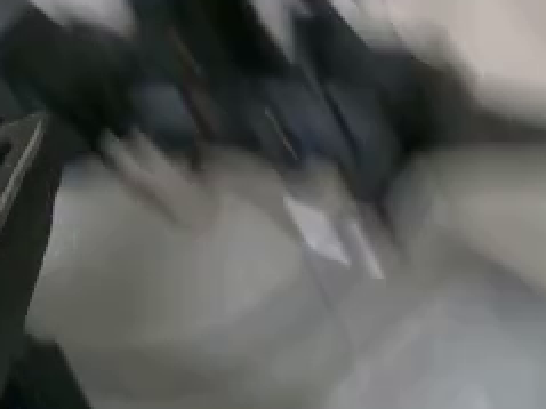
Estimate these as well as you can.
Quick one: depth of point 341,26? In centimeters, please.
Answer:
About 30.9 centimeters from the camera.
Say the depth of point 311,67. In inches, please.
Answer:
It's 12.3 inches away.
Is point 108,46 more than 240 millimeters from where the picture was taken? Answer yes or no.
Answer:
yes
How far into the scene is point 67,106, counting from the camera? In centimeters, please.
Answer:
About 34.1 centimeters from the camera.
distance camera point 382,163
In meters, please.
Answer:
0.293 meters from the camera.
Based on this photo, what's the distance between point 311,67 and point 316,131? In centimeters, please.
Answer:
It comes to 2.7 centimeters.
